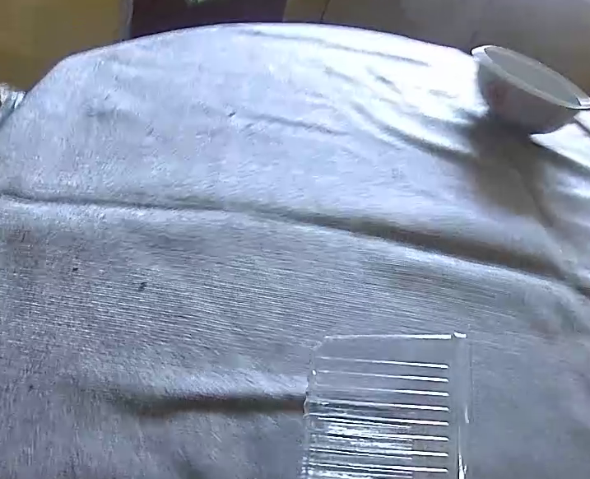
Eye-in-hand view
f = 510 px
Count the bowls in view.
One bowl.
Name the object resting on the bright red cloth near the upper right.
A bowl, but the cloth is grey, not red.
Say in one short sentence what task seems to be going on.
It's unclear, but it may be moving or arranging items on a cloth-covered surface.
Estimate the camera's range to the grey tablecloth seen at column 127, row 300. Give it in millimeters. No need to be exact. Use a full sentence.
The grey tablecloth seen at column 127, row 300 lies at roughly 212 mm from the camera.
If I'm looking through this camera, how far away is the spot at pixel column 573, row 95? Give it in millimeters. No need to be exact. Use a full sentence.
The estimated depth of the spot at pixel column 573, row 95 from the camera is 431 mm.
Measure how far the spot at pixel column 298, row 407 and the grey tablecloth seen at column 127, row 300 are from each other. Give it in millimeters. No need to be exact. Use a full sentence.
A straight line from the spot at pixel column 298, row 407 to the grey tablecloth seen at column 127, row 300 would be 88 mm long.
